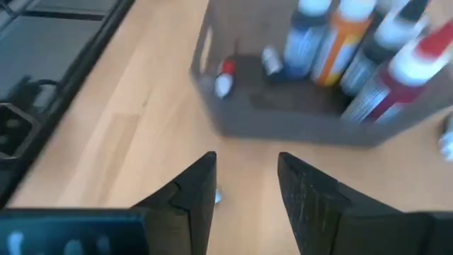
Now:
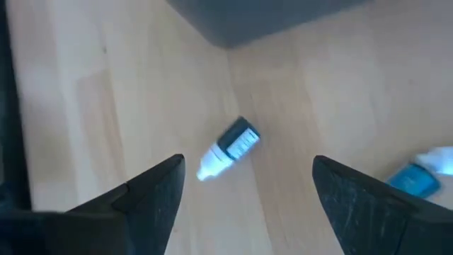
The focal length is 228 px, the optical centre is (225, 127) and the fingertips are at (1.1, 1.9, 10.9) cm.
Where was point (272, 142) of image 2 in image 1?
[229, 207]
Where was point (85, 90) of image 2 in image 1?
[117, 123]
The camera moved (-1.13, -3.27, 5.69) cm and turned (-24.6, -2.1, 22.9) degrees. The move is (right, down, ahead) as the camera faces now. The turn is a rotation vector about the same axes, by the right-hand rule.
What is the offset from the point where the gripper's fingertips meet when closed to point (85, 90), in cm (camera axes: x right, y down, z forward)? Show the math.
Same point in image 1: (117, 123)
Lens distortion: small, but the shift is too small to rely on once the turn is undone
Depth ≈ 18.1 cm
Right of the camera ≈ -11.3 cm
Down from the camera ≈ -3.0 cm
From the fingertips = (right, down, depth) − fingertips = (-11.3, -3.0, 18.1) − (1.1, 1.9, 10.9) = (-12.4, -4.9, 7.2) cm
Is that point where the fingertips would close? no
